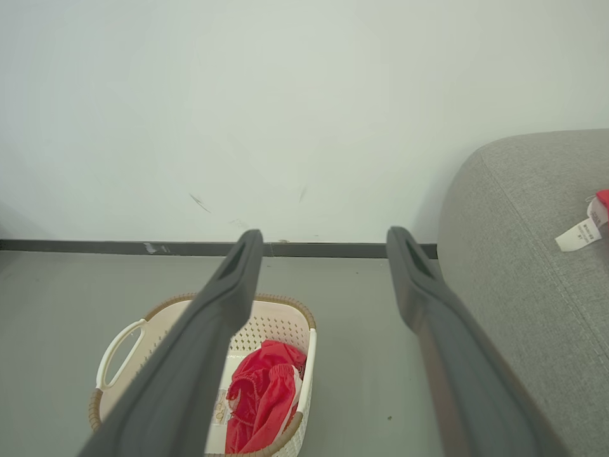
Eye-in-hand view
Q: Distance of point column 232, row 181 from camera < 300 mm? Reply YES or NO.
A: NO
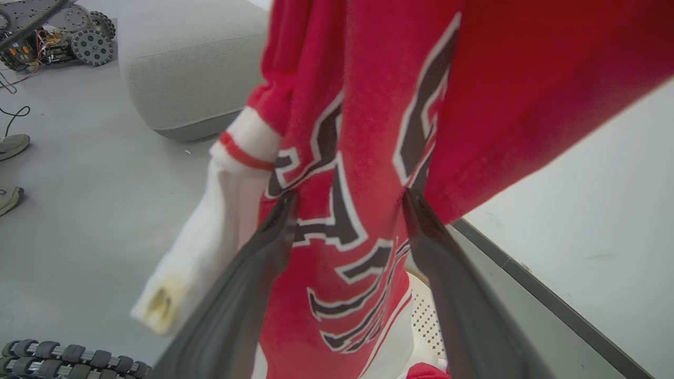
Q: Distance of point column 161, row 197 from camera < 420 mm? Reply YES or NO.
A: NO
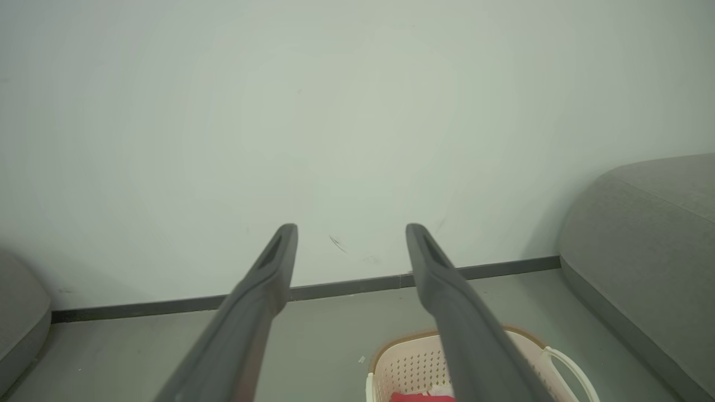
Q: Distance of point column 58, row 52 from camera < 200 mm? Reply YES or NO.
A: NO
